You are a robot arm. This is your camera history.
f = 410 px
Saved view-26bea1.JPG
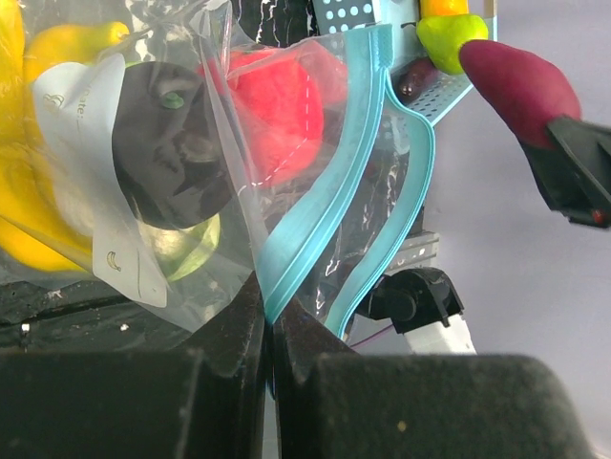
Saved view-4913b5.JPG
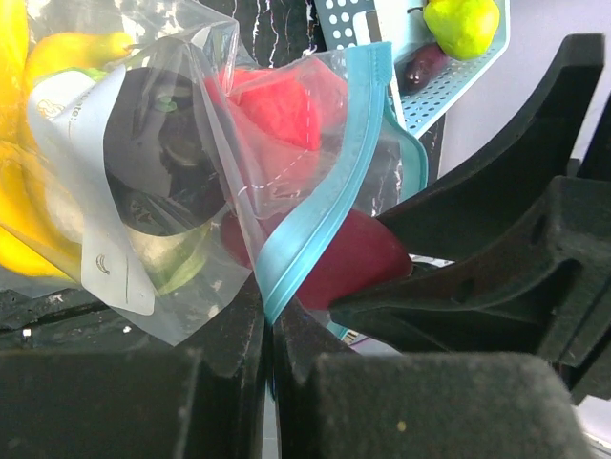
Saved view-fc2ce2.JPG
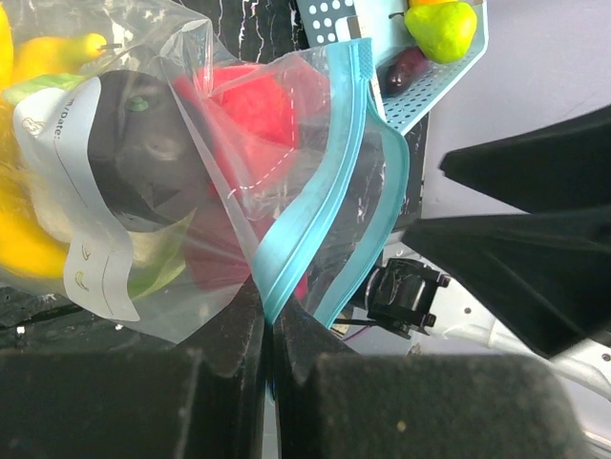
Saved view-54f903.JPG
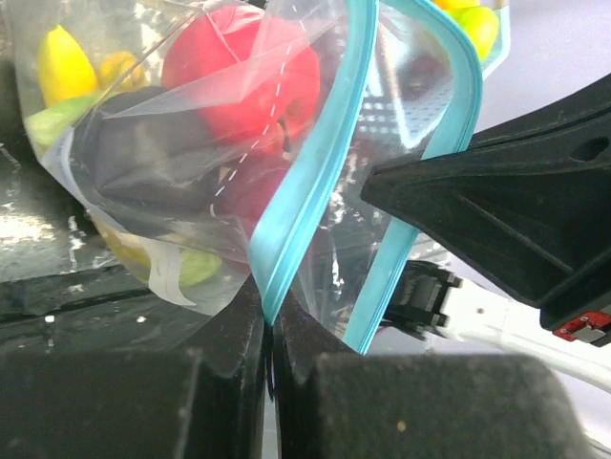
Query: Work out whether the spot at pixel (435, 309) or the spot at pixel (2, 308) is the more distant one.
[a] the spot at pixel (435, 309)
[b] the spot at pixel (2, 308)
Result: [a]
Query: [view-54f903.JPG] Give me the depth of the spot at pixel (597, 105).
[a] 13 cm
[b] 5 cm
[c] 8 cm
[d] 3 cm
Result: [a]
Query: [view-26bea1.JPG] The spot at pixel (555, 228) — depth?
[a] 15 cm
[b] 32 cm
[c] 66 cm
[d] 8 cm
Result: [c]
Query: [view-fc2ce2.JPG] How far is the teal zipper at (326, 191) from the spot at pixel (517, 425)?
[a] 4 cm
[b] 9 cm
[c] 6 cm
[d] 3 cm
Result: [b]
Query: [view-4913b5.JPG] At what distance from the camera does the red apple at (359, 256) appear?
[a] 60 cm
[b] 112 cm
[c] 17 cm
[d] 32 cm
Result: [c]
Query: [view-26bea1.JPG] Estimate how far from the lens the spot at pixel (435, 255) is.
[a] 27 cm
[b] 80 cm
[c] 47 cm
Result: [b]
